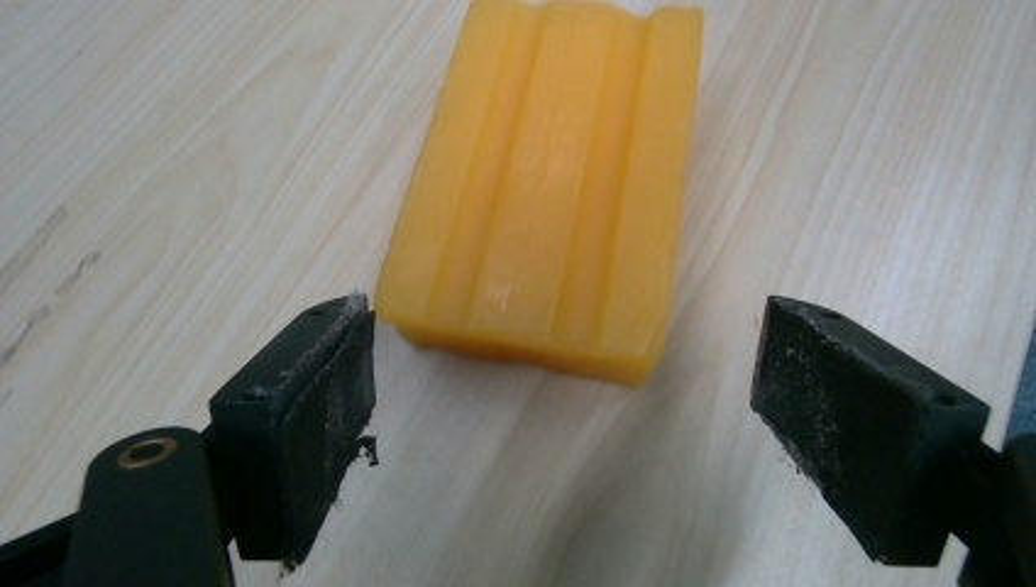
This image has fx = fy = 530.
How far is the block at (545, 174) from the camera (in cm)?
13.7
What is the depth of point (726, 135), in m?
0.168
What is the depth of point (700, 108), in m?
0.173
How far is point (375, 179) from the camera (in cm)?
17.8
